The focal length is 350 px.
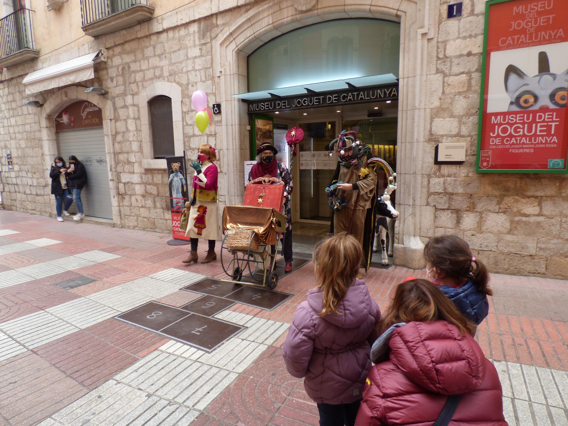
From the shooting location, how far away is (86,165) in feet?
37.1

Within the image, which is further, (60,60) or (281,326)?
(60,60)

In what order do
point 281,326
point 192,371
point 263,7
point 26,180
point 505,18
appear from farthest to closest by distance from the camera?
point 26,180
point 263,7
point 505,18
point 281,326
point 192,371

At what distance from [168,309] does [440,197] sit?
4.24 m

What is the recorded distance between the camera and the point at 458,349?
129 centimetres

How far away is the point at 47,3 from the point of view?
11.0 meters

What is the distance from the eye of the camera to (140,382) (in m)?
2.92

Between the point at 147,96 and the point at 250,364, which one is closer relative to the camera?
the point at 250,364

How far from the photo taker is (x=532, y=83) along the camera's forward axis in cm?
467

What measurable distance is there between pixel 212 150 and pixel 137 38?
4.80 meters

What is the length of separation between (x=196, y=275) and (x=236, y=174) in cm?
272

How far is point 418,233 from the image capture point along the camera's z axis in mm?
5641

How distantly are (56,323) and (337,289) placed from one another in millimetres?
3855

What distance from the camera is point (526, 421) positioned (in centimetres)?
238

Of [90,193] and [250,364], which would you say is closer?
[250,364]

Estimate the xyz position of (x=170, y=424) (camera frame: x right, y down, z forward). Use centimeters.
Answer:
(-79, 148, 245)

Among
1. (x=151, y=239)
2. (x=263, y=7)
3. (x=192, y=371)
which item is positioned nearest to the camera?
(x=192, y=371)

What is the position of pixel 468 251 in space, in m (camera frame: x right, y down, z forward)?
(1.03, 0.21, 1.95)

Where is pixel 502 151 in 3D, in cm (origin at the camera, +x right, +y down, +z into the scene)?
(305, -86, 490)

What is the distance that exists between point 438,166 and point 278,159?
4.27 meters

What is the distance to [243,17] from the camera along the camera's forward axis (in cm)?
696

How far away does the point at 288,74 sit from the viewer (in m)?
7.25

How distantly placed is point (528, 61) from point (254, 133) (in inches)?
200
